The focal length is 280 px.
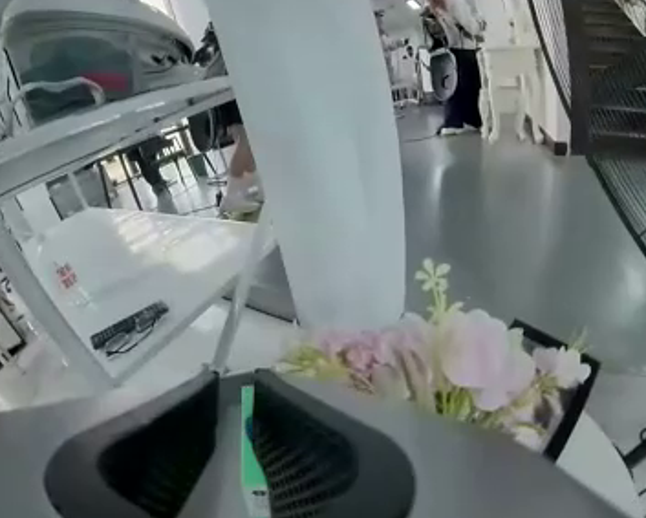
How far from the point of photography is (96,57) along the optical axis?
0.841 feet

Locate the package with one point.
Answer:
(249, 460)

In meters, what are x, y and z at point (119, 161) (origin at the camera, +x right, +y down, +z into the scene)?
(-2.926, -1.446, 3.173)

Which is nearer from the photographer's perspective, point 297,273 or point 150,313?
point 150,313

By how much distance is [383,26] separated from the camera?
149.14 inches

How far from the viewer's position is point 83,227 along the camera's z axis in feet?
3.95

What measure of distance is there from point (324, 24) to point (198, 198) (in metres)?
2.73

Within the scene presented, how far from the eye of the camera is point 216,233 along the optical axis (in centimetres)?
84.1

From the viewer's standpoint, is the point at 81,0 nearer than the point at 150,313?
Yes

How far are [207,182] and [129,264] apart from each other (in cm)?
268.9

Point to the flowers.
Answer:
(458, 361)

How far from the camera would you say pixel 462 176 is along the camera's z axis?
184.4cm

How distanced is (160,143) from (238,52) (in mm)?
3587

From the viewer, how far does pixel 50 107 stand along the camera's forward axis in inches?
9.24

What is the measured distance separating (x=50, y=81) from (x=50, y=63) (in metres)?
0.03

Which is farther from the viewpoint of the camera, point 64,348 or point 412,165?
point 412,165

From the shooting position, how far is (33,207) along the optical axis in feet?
8.37

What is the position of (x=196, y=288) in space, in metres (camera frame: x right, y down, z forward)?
(-0.289, 0.073, 0.595)

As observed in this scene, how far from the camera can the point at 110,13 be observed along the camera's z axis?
258mm
